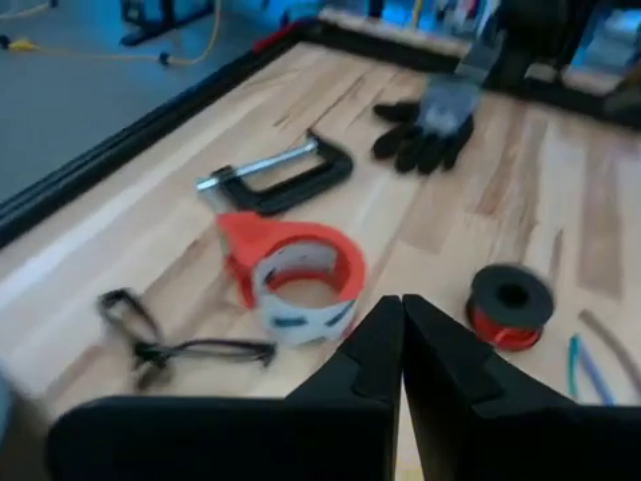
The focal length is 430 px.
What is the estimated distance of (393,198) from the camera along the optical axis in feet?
1.58

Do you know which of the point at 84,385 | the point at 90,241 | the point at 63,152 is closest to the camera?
the point at 84,385

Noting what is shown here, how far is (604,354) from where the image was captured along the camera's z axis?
347 mm

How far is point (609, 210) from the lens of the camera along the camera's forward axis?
0.48 m

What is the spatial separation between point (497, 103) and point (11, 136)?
7.147ft

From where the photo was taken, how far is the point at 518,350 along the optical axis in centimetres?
35.0

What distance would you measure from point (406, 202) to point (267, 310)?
222 millimetres

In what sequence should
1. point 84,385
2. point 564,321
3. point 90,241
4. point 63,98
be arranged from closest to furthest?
1. point 84,385
2. point 564,321
3. point 90,241
4. point 63,98

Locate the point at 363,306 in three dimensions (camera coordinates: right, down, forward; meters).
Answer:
(0.039, 0.058, 0.379)

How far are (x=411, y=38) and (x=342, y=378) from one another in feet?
2.72

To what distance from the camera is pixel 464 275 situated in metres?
0.41

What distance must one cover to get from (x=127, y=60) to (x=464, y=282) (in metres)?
2.74

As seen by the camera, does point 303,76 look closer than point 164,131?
No

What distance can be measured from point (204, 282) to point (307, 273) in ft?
0.30

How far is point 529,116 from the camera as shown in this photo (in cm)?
61.9

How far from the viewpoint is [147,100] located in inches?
89.54

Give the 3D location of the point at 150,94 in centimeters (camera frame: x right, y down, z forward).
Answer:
(-88.3, -76.2, 232.0)

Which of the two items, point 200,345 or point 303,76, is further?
point 303,76

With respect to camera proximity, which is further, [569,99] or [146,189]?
[569,99]

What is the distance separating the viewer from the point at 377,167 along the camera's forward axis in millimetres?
521

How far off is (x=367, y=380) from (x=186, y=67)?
9.149 ft

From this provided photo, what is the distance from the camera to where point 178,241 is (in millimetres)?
430

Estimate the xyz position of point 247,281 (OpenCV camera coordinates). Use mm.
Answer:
(-62, 35, 379)
